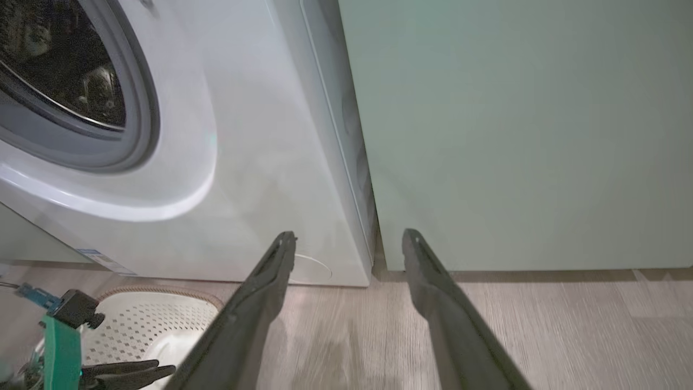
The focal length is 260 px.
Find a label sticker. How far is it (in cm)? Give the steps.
Location: (92, 253)
Edge pixels: (83, 248), (129, 275)
Apparent size = sqrt((129 - 83)^2 + (275 - 248)^2) = 53 px
Real size: about 11.4 cm
Depth = focal length * real size / apparent size = 260 * 11.4 / 53 = 55.9 cm
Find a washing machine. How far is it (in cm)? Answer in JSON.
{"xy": [184, 150], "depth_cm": 29.3}
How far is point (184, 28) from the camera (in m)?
0.191
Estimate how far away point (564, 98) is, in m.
0.187
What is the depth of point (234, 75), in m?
0.198
